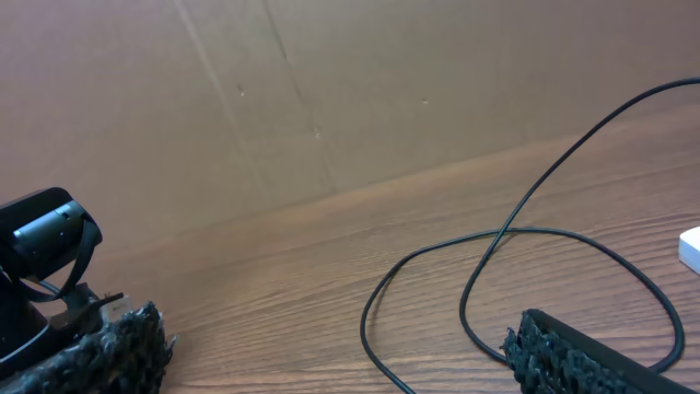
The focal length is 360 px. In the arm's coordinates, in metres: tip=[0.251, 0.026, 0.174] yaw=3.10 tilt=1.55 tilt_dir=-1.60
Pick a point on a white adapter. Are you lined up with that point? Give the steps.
White adapter: at (689, 245)
Spot straight below the gripper: below the image
Offset right in the image ≈ 0.226 m
Offset up in the image ≈ 0.166 m
Image right, in the arm's axes = (cos(yaw), sin(yaw)) = (cos(3.10), sin(3.10)) = (-0.999, 0.042)
Image up, in the arm's axes = (-sin(yaw), cos(yaw)) = (-0.042, -0.999)
Move = offset right × image right + offset up × image up = 0.226 × (-0.999, 0.042) + 0.166 × (-0.042, -0.999) = (-0.233, -0.156) m
Goal = tip + move = (0.251, 0.026) + (-0.233, -0.156) = (0.018, -0.130) m
Length of the move = √((-0.233)² + (-0.156)²) = 0.280 m
Lined up (within 0.02 m)? 0.280 ≥ 0.02, so no
